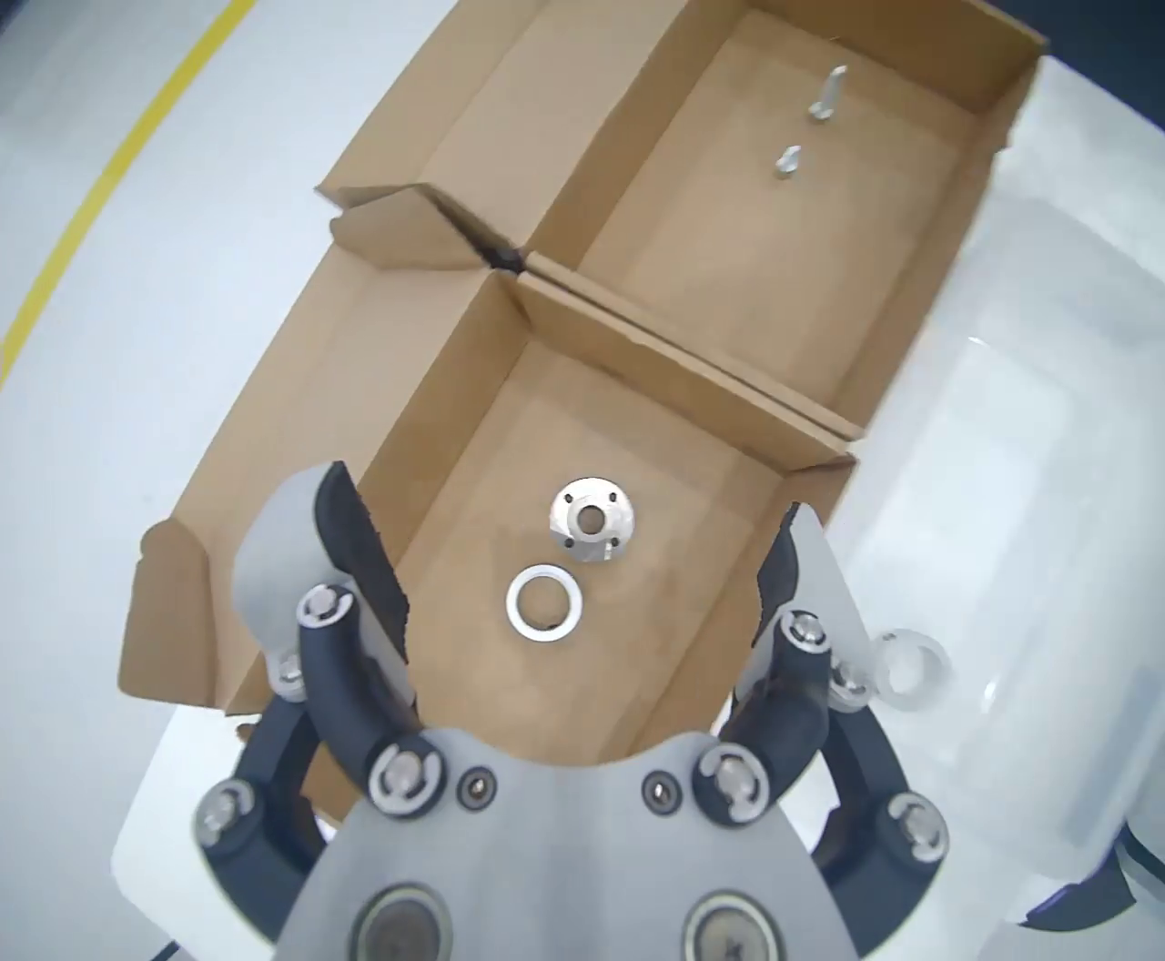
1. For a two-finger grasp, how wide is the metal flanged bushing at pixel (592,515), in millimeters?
Somewhere near 55 millimeters.
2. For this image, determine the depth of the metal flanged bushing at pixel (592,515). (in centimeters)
Around 29.0 centimeters.
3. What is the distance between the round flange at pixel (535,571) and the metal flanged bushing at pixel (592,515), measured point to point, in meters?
Best guess: 0.053 meters.
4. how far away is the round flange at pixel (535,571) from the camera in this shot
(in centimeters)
28.4 centimeters, roughly.
